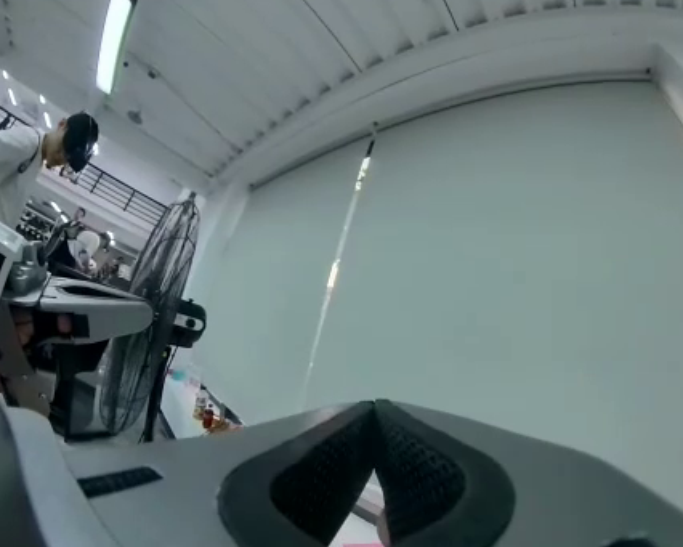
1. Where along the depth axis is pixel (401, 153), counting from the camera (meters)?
1.33
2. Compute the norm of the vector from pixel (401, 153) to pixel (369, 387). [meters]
1.27
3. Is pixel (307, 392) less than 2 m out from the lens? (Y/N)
Y
